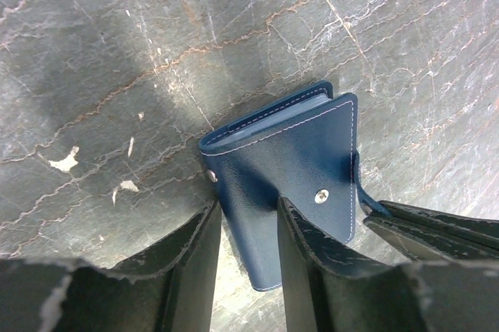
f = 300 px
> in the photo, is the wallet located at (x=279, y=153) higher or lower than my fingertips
higher
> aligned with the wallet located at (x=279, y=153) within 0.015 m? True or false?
false
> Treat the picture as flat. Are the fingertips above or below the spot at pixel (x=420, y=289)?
above
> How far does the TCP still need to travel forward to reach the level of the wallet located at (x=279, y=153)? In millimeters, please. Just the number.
12
